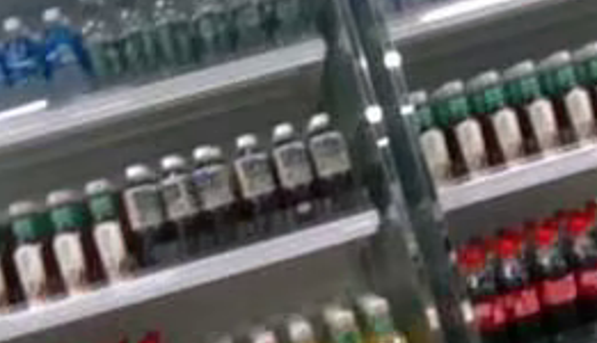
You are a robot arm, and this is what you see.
Query: Depth estimate for pixel (586,106), please.
A: 144 cm B: 237 cm
Result: A
Query: Check: pixel (51,257) nearer than 70 cm to camera?
A: No B: Yes
Result: A
Query: What depth does the camera see pixel (444,302) at?
A: 125 cm B: 230 cm
Result: A
Query: Range to pixel (259,17)?
A: 592 cm B: 367 cm C: 227 cm D: 140 cm
Result: D
Query: Compute the depth of pixel (451,136) in camera coordinates.
A: 142 cm B: 71 cm C: 201 cm D: 101 cm
Result: A
Query: From this vantage point, how far off is pixel (268,40)?
A: 143 cm B: 31 cm C: 86 cm D: 52 cm
Result: A
Query: does pixel (490,268) exceed 100 cm in distance from the camera
A: No B: Yes
Result: B
